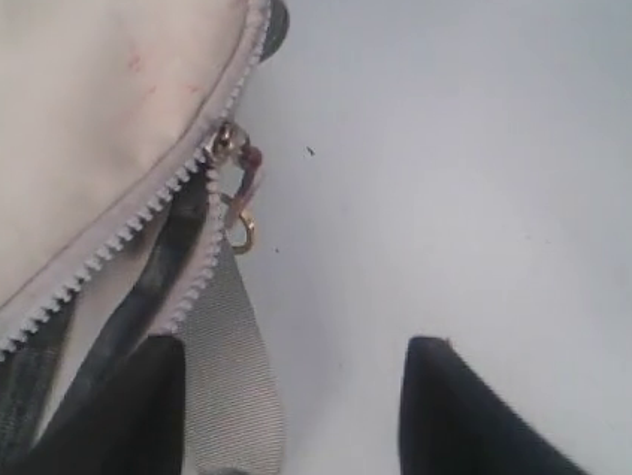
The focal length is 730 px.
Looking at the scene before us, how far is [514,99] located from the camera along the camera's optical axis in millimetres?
384

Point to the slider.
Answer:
[227,144]

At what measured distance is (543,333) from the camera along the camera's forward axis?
0.34 metres

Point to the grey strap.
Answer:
(217, 383)

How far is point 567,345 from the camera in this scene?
342mm

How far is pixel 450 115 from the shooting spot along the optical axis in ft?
1.19

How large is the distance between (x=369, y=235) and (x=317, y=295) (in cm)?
3.8

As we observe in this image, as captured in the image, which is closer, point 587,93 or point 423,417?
point 423,417

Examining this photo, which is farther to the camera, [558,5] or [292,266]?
[558,5]

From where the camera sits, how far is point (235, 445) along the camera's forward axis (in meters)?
0.26

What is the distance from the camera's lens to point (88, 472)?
7.7 cm

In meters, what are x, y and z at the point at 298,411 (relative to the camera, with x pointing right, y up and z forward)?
(-0.007, -0.065, 0.281)

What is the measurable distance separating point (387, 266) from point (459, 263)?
3.7 cm

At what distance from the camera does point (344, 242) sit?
1.030 feet

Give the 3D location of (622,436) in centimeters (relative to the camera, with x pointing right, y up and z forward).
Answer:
(13.4, -8.7, 33.8)

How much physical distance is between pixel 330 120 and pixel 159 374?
248mm

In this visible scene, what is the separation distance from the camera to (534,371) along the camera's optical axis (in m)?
0.33
